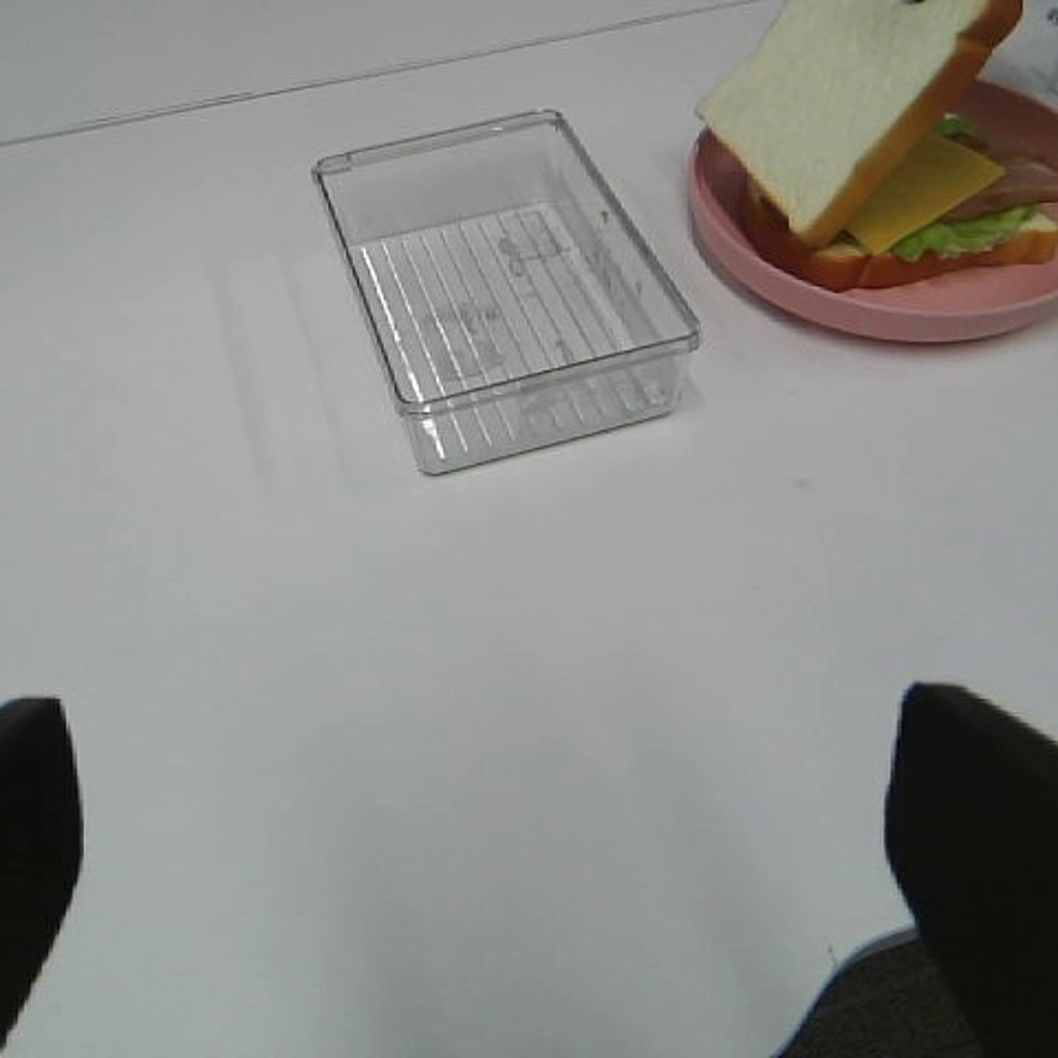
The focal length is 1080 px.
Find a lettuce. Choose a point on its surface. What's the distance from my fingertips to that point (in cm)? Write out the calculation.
Where the fingertips would meet: pixel (480, 766), depth: about 12.1 cm
Lettuce: pixel (948, 236), depth: about 52.5 cm
Ahead = object depth - fingertip depth = 52.5 - 12.1 = 40.4 cm
Right of the fingertips: about 22.4 cm
Down from the fingertips: about -14.8 cm
Total distance = sqrt(ahead^2 + right^2 + down^2) = sqrt(40.4^2 + 22.4^2 + (-14.8)^2) = 48.5 cm
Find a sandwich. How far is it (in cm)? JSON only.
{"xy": [873, 188], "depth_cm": 50.1}
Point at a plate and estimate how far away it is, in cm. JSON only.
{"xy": [977, 303], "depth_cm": 52.1}
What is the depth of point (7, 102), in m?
0.692
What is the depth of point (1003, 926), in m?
0.100
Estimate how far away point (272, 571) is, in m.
0.444
